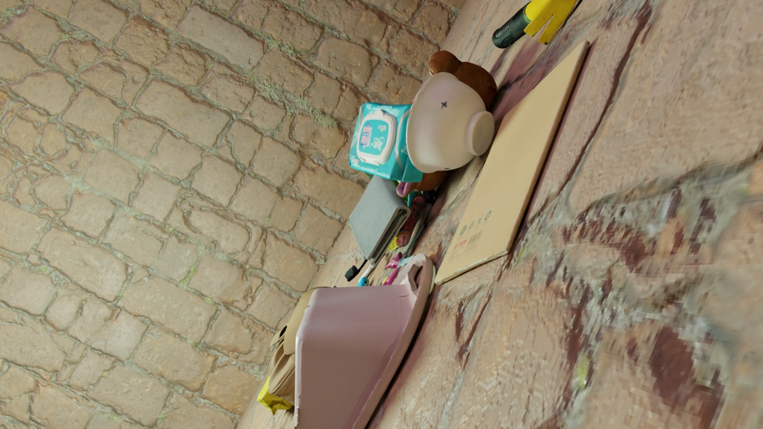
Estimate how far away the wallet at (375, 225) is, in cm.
78.8
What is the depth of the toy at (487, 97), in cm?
74.6
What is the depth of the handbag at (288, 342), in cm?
94.6
